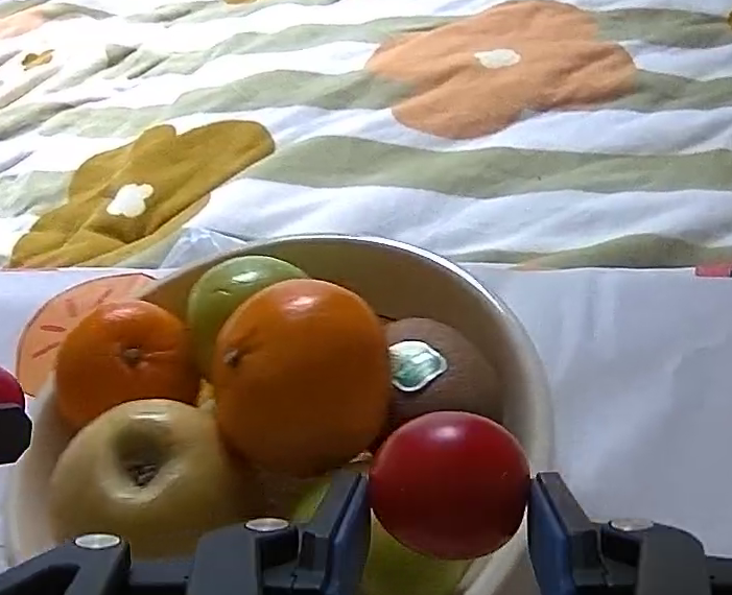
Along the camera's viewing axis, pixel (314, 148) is 75.4 centimeters out.
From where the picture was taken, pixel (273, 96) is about 84.8 centimeters away.
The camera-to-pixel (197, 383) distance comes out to 29.0 centimeters.
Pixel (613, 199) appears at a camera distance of 61.8 centimeters.
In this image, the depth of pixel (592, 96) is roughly 73.7 centimeters.
